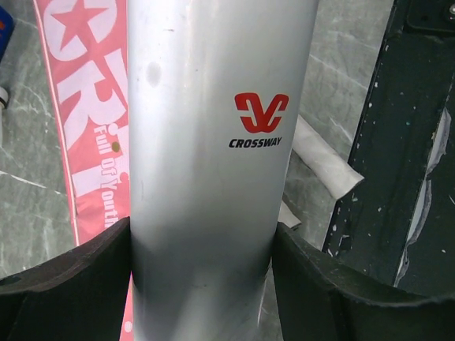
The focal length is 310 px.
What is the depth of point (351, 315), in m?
0.061
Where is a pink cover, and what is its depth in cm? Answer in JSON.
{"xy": [83, 31], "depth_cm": 35.5}
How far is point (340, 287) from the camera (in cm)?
7.4
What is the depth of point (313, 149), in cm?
27.8
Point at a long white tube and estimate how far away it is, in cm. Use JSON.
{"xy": [216, 67], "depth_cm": 8.5}
